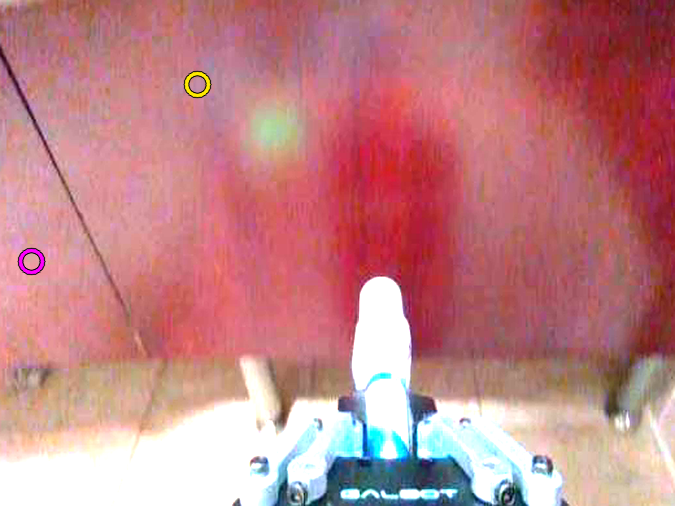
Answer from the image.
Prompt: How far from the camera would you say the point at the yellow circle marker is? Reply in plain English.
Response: Its depth is about 38.1 centimeters.

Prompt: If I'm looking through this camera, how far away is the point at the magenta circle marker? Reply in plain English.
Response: Its depth is about 51.5 centimeters.

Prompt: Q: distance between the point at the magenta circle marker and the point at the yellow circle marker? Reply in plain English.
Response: 29.7 centimeters

